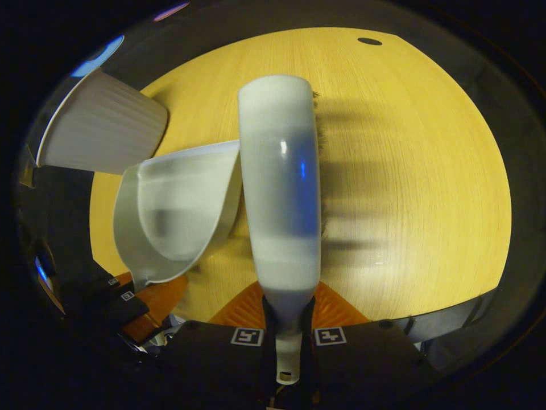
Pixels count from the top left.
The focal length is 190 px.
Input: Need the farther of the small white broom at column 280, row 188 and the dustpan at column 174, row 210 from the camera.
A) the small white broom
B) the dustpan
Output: B
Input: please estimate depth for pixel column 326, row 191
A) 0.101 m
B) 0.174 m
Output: B
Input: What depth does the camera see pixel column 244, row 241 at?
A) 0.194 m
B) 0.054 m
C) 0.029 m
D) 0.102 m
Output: A
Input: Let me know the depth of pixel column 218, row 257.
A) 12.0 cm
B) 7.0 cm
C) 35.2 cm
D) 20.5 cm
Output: D
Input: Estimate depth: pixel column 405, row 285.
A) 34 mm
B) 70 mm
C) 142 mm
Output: C
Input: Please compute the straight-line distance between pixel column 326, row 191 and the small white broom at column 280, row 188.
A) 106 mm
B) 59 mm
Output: A
